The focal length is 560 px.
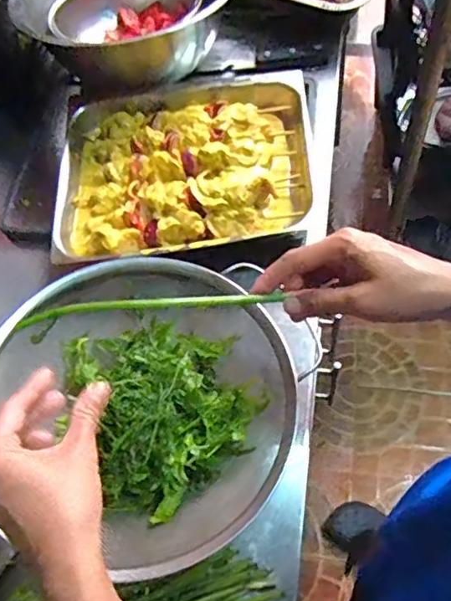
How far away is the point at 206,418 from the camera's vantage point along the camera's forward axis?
47.9 cm

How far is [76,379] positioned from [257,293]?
0.212m

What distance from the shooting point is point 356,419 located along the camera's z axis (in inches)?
51.66

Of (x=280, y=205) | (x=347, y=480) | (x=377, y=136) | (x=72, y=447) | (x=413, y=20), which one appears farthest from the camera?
(x=377, y=136)

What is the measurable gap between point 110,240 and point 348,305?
294mm

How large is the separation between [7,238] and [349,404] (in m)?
0.928

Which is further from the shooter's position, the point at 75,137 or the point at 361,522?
the point at 361,522

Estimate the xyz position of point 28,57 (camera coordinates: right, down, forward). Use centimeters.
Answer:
(-24.0, -29.7, 68.7)

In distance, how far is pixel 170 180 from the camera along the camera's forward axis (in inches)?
24.27

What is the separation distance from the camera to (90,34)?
29.92 inches

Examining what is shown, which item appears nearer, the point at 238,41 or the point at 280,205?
the point at 280,205

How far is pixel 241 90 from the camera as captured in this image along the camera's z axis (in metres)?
0.652

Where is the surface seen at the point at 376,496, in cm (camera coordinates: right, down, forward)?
(33.0, 42.7, 121.1)

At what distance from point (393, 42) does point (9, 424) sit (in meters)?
1.217

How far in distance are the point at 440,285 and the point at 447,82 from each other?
101.8cm

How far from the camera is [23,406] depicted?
35.3 cm

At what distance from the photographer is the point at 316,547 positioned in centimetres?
118.7

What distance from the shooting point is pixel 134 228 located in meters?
0.575

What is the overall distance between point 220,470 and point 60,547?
209 mm

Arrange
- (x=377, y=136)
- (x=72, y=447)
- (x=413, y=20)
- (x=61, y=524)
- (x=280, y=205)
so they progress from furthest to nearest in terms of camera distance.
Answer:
(x=377, y=136) → (x=413, y=20) → (x=280, y=205) → (x=72, y=447) → (x=61, y=524)

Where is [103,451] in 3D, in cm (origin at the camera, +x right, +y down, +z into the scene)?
(-10.2, 12.6, 46.3)

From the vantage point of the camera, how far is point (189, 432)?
18.78 inches

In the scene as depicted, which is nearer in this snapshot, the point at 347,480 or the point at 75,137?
the point at 75,137
